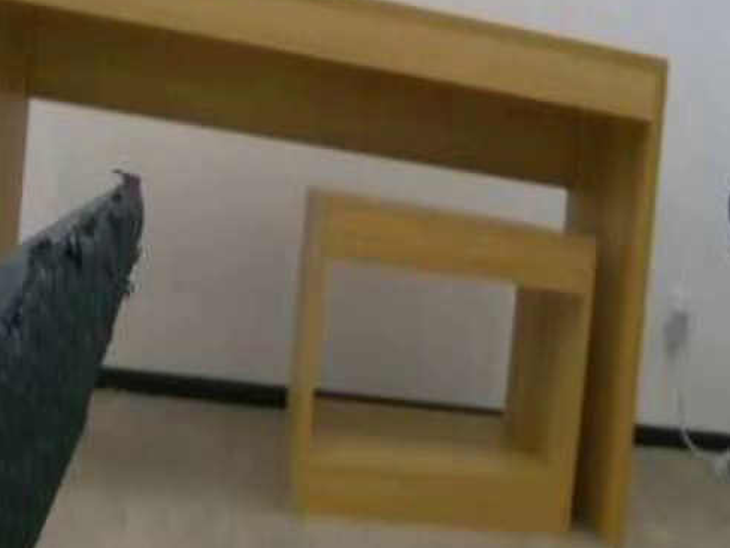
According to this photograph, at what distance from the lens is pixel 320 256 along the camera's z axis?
4.562 ft

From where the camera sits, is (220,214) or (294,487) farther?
(220,214)

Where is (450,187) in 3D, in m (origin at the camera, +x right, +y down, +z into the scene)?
(0.236, -0.183, 2.006)

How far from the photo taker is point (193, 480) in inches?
58.58

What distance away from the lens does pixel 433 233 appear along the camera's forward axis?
1396mm

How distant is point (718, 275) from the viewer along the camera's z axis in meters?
2.153

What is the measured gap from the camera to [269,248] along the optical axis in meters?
1.951

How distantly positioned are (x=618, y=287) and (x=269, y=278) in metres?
0.914

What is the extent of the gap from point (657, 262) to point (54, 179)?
5.534 feet

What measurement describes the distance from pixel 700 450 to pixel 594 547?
0.910m

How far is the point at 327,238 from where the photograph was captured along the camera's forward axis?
137.1 centimetres

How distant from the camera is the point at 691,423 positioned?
2.182 m

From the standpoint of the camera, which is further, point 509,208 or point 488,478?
point 509,208

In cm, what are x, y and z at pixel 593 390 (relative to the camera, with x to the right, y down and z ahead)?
(49.2, 18.7, 155.9)

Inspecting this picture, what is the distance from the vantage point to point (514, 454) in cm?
158.9

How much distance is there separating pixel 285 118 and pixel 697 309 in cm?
134.2
